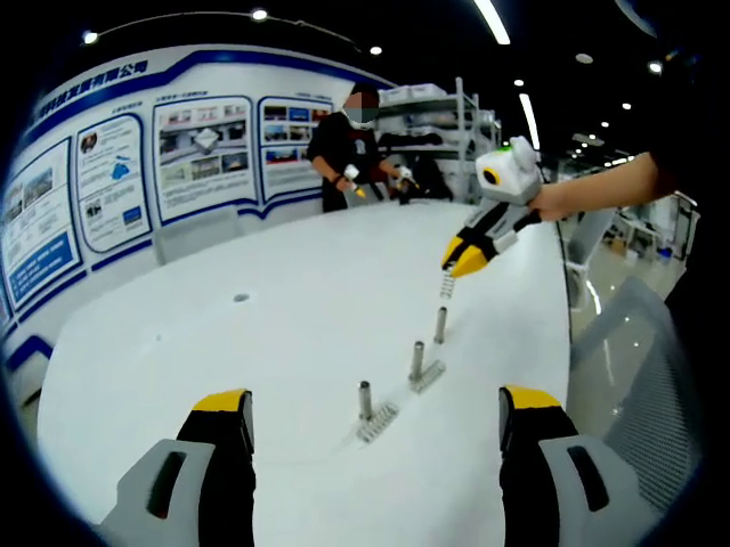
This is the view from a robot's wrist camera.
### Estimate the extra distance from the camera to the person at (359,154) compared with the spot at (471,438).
1.279 m.

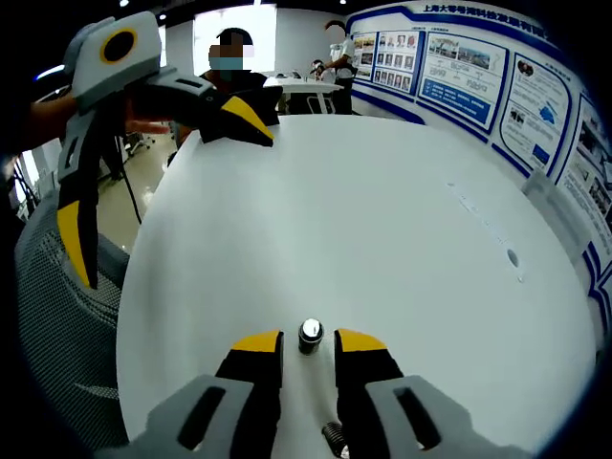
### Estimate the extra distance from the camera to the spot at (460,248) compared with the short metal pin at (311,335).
0.127 m.

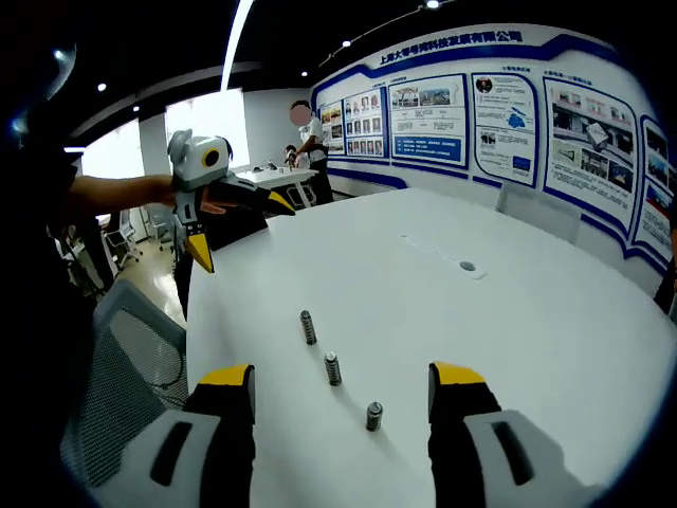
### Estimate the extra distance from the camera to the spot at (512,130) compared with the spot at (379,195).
0.190 m.

